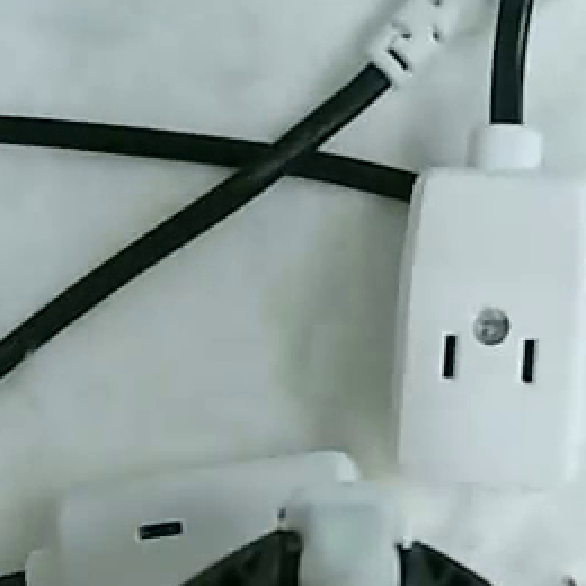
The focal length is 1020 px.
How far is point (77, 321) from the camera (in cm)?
18.2
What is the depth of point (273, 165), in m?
0.176
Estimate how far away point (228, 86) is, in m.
0.184
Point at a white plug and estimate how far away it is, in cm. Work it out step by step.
Position in the image: (494, 305)
Edges: (480, 482), (508, 127)
Span in pixels = √((508 − 480)² + (482 − 127)²) = 356 px
Real span ≈ 5.5 cm
Distance = focal length × real span / span in pixels = 1020 × 5.5 / 356 = 15.8 cm
